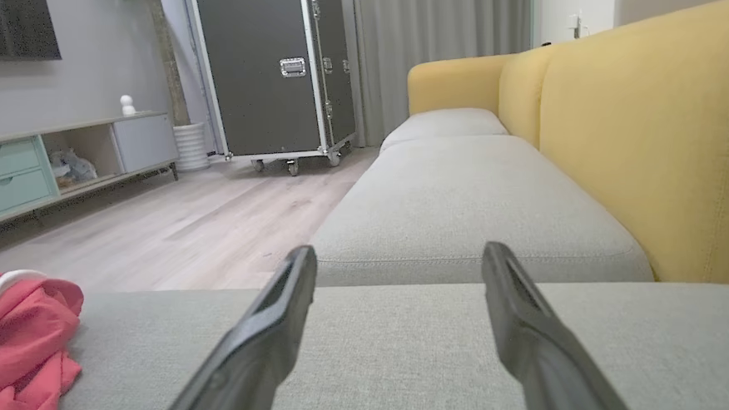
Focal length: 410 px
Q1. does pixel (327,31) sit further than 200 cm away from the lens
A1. Yes

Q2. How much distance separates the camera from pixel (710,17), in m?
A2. 0.531 m

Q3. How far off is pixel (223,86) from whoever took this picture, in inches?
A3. 106.1 in

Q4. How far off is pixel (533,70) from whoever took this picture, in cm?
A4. 156.9 cm

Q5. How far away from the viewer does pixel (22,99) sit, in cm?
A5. 232.3 cm

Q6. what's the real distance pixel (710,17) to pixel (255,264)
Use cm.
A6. 135.0 cm

